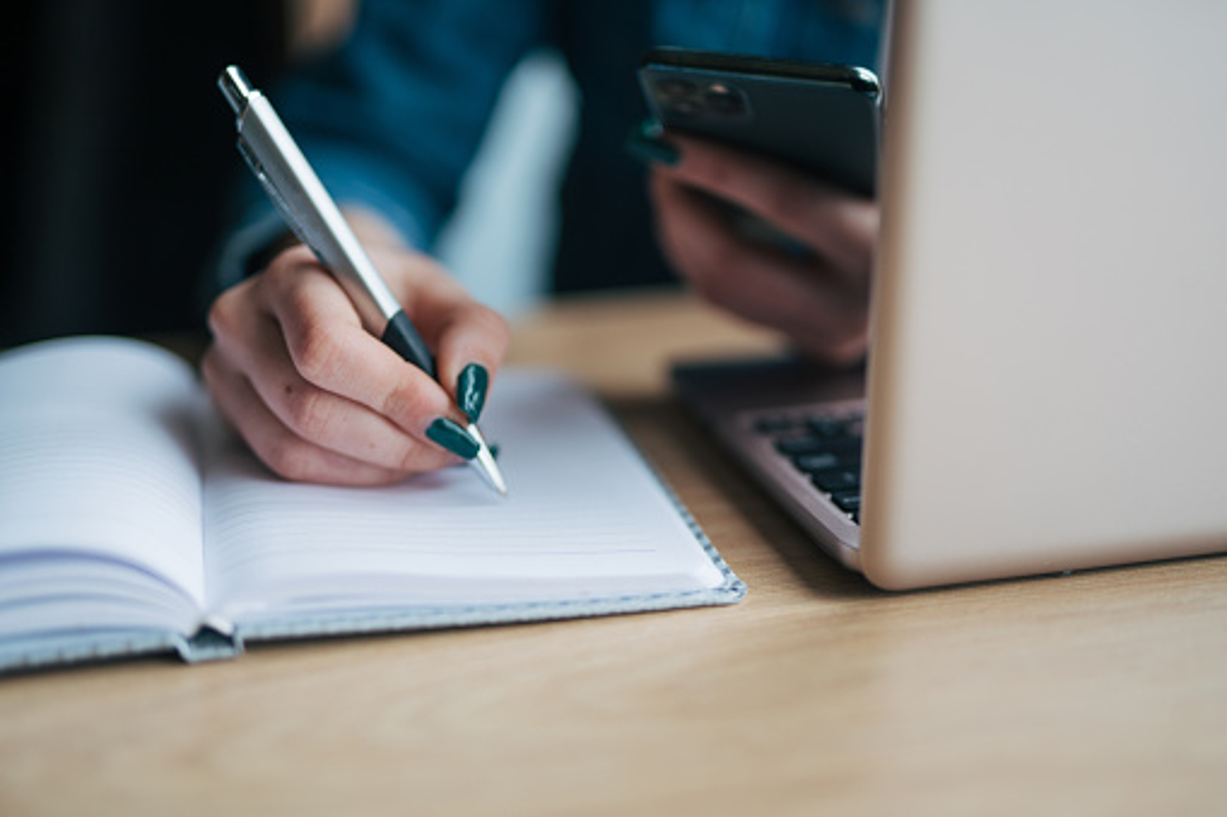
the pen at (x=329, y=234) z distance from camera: 48.9 cm
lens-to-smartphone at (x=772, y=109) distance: 52.0 cm
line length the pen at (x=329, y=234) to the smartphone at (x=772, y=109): 14.9 cm
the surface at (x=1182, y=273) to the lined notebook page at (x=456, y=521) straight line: 22.1 cm
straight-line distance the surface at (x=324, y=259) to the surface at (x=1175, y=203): 25.3 cm
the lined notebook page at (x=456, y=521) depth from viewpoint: 48.1 cm
